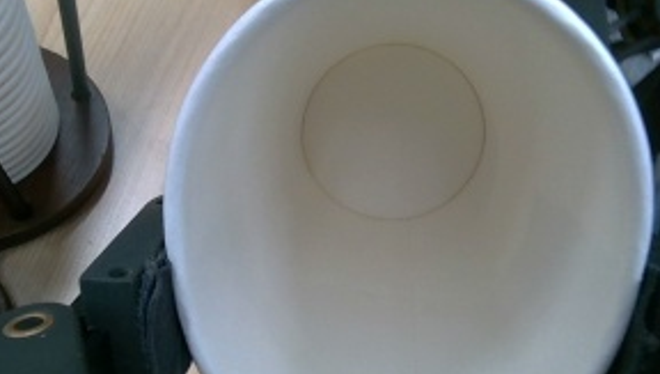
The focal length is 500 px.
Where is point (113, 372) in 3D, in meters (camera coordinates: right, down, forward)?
(-0.031, 0.027, 0.070)

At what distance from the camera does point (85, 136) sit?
0.223m

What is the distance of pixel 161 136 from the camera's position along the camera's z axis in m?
0.246

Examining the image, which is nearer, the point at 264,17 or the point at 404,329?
the point at 264,17

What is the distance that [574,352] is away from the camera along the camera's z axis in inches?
2.96

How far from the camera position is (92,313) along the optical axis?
6.8 centimetres

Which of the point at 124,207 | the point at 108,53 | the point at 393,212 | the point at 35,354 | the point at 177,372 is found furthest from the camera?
the point at 108,53

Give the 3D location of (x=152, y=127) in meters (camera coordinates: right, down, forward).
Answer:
(-0.088, -0.029, 0.247)

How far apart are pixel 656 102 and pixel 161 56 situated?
41.2 cm

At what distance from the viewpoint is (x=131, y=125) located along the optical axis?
24.4 centimetres

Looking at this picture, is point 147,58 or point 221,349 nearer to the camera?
point 221,349

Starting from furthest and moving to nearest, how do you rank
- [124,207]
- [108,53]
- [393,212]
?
1. [108,53]
2. [124,207]
3. [393,212]

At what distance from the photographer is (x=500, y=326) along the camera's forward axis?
88mm

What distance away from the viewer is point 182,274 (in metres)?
0.075

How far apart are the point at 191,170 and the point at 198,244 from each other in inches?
0.48

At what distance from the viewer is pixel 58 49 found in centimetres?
25.6

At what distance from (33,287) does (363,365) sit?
162mm

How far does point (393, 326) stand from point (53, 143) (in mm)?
182

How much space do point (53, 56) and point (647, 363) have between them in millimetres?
261

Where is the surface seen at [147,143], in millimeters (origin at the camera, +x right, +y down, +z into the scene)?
(-89, -21, 242)

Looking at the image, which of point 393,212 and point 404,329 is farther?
point 393,212

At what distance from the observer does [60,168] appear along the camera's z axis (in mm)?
212

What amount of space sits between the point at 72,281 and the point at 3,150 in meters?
0.057
